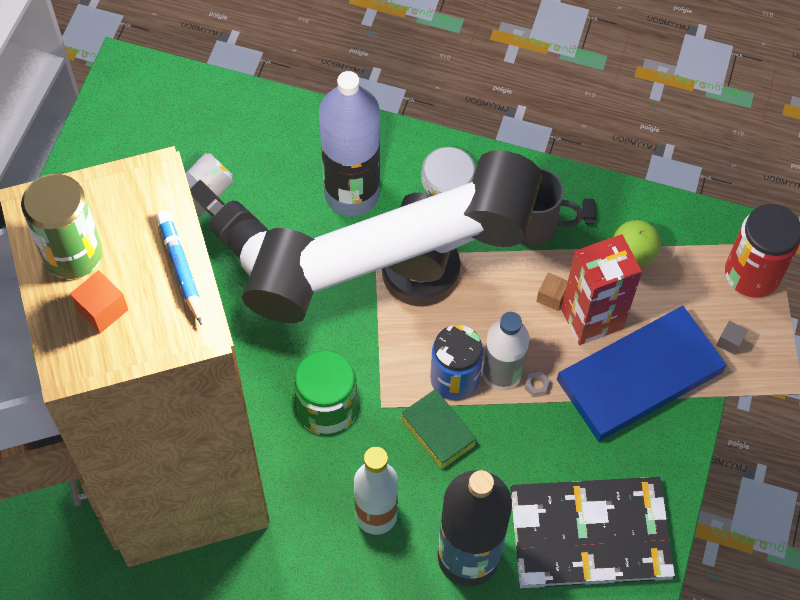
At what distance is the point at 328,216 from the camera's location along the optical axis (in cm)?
242.8

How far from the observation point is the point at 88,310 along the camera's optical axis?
64.47 inches

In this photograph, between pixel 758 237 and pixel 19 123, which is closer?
pixel 758 237

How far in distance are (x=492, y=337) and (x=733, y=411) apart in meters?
1.062

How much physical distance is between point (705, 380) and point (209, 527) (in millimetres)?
759

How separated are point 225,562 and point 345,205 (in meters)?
0.583

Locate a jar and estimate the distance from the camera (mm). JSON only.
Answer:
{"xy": [456, 362], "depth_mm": 2186}

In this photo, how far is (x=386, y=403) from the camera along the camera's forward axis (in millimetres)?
2286

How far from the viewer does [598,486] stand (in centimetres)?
221.7

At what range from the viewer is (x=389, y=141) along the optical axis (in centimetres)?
249.0

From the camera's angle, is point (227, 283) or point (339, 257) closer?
point (339, 257)

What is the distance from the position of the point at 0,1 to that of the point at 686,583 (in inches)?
64.41

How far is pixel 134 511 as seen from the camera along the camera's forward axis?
6.533 feet

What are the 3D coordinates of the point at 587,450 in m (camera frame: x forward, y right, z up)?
(2.259, 0.274, -0.220)

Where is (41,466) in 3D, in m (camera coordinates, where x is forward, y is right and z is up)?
(1.840, -0.426, -0.198)

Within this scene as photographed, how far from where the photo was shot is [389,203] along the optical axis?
2439mm

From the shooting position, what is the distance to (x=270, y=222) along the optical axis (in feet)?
7.945

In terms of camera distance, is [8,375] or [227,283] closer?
[8,375]
